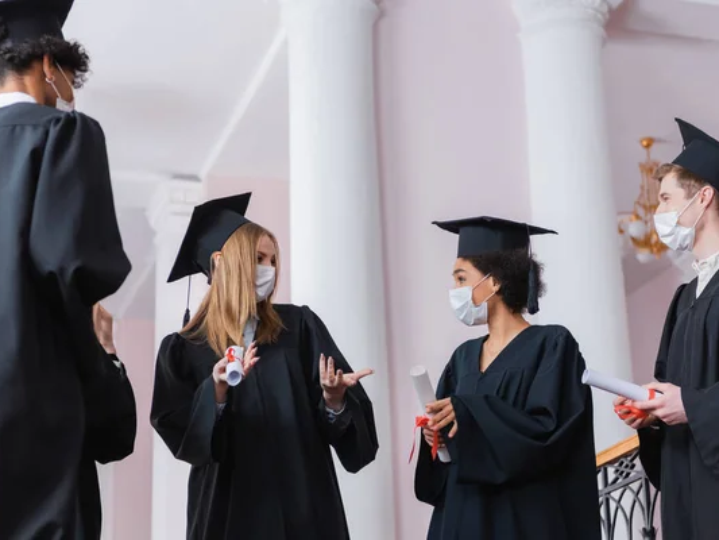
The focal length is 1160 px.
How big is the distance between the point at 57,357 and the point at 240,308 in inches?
55.4

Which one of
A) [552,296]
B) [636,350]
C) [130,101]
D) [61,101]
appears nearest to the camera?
[61,101]

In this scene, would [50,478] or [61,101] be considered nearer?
[50,478]

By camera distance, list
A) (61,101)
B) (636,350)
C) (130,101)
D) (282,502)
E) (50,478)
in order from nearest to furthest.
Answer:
1. (50,478)
2. (61,101)
3. (282,502)
4. (130,101)
5. (636,350)

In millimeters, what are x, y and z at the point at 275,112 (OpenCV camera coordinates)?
(-634, -1192, 8776)

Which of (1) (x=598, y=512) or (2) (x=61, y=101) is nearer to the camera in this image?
(2) (x=61, y=101)

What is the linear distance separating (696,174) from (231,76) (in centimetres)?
502

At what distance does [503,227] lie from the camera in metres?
4.43

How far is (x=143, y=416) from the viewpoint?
512 inches

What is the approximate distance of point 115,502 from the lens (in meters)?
12.9

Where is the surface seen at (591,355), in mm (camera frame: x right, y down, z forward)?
(1285, 475, 6405)

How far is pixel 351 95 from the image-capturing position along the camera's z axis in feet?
21.5

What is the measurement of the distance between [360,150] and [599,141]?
1476 mm

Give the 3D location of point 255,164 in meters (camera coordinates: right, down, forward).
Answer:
(-0.87, -0.89, 9.68)

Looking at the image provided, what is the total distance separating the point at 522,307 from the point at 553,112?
112 inches

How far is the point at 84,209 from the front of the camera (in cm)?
271

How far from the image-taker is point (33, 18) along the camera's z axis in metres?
3.07

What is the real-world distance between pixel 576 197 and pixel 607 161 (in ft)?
1.21

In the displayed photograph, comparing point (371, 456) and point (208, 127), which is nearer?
point (371, 456)

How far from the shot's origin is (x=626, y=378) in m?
6.36

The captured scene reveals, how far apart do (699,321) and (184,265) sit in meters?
1.89

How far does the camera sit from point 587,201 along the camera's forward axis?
669 centimetres

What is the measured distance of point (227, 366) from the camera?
12.0 feet
